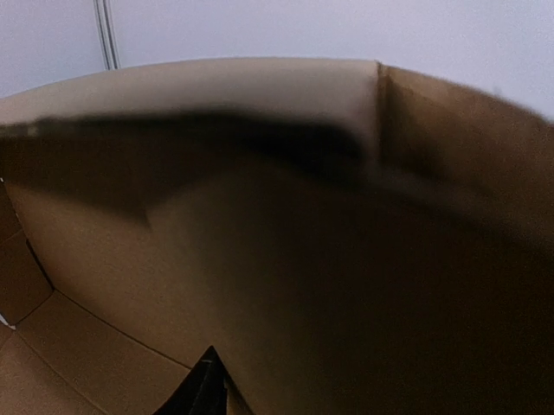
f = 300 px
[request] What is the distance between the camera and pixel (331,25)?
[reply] Somewhere near 43.6 cm.
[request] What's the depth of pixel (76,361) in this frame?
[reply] It's roughly 16.3 cm from the lens.
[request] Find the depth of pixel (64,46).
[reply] The camera is 51.3 cm from pixel (64,46).
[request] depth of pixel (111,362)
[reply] It's 16.5 cm away.
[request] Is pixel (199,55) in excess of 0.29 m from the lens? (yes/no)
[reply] yes
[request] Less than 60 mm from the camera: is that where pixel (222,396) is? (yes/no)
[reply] no
